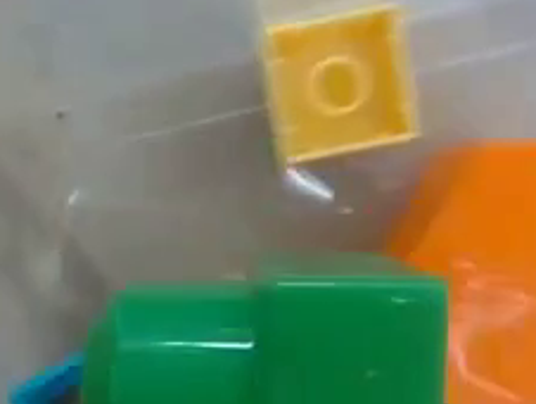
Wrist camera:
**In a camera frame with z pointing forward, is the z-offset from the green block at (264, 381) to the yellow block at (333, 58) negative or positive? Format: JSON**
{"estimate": "positive"}

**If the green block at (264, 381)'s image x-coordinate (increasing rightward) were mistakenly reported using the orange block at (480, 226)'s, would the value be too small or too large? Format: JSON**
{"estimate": "too large"}

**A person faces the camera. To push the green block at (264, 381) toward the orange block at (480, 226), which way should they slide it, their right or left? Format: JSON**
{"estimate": "left"}

